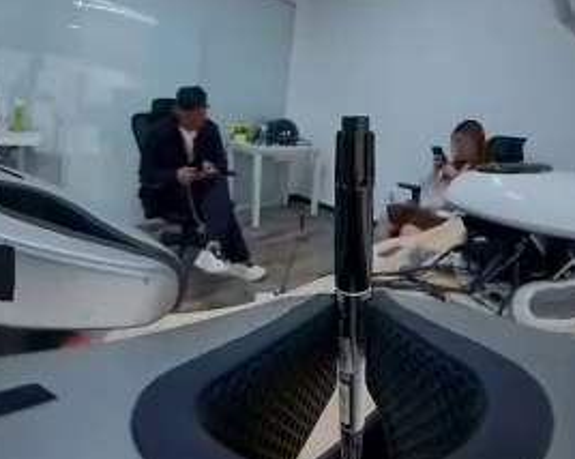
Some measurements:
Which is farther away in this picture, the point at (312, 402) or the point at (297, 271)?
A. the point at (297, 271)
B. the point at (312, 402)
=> A
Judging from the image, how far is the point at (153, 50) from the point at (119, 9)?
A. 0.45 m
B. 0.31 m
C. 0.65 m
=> A
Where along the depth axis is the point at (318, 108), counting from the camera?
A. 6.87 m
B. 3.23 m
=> B
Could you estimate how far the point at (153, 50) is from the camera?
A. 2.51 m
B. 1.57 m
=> A
